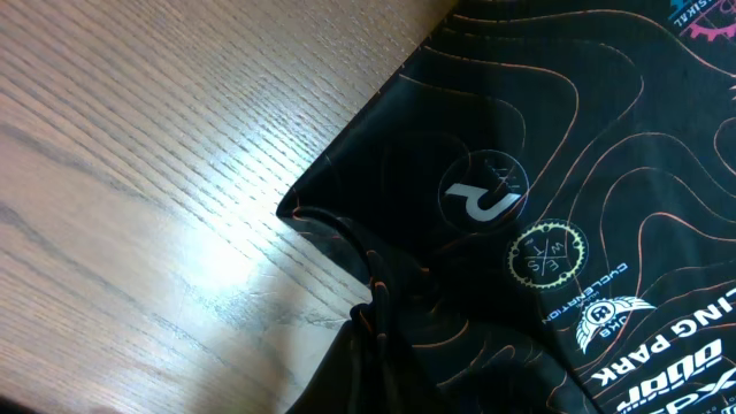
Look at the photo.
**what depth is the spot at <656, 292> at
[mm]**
The depth is 203 mm.

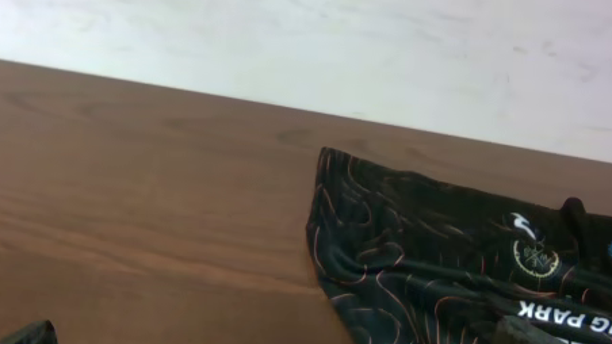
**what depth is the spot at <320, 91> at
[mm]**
The depth is 610 mm.

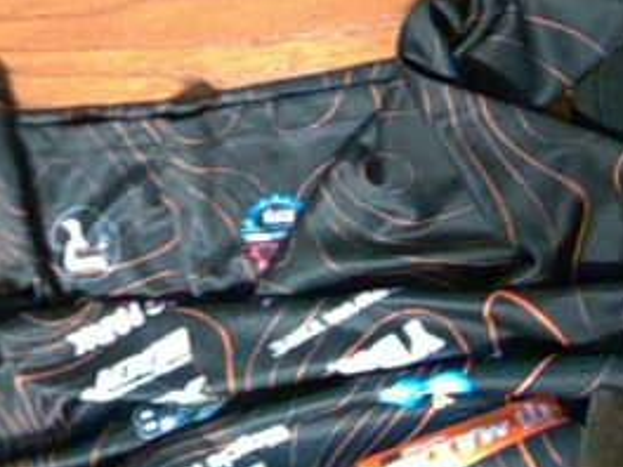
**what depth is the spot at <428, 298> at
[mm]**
The depth is 376 mm.

